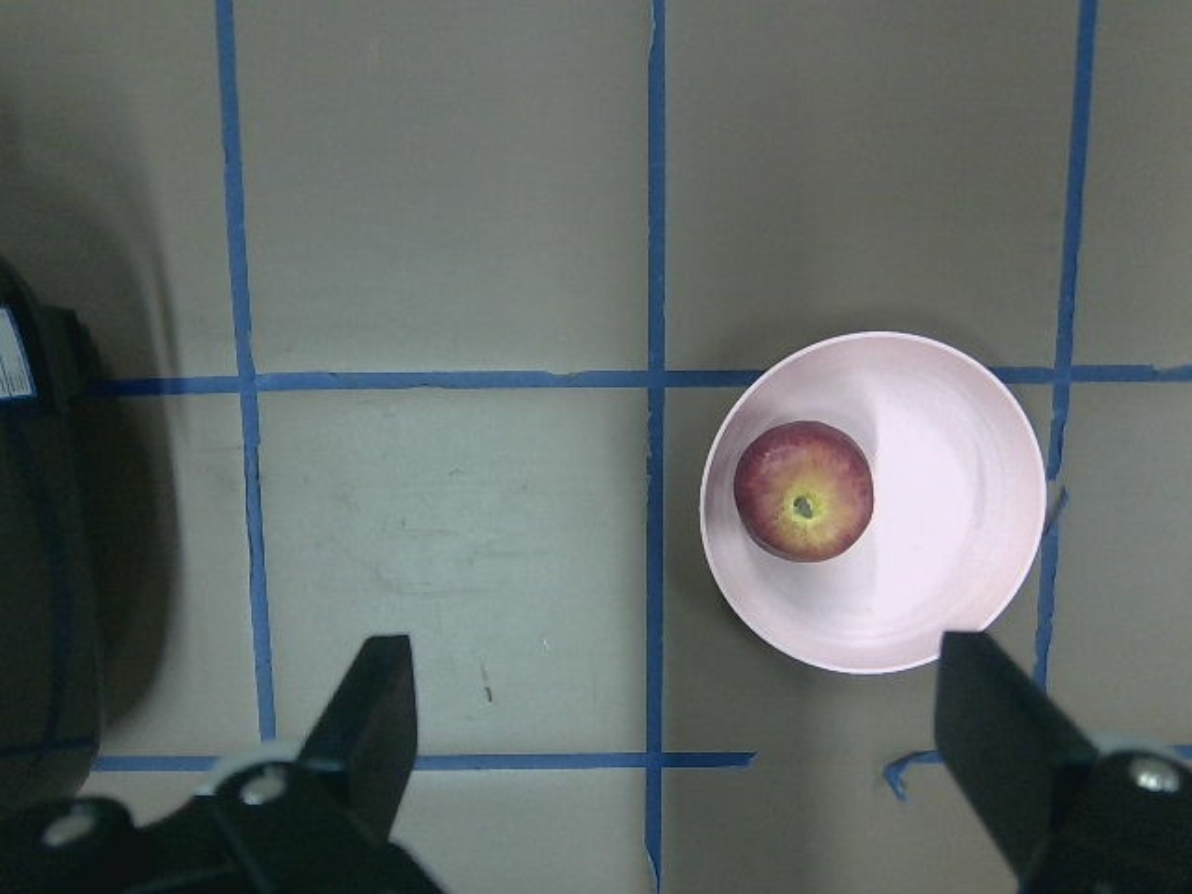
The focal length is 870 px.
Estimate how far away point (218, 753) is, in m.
0.533
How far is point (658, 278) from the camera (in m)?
0.498
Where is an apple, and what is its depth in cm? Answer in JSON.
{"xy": [801, 483], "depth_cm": 44.4}
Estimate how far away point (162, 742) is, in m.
0.531
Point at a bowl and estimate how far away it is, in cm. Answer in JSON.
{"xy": [945, 550], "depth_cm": 51.8}
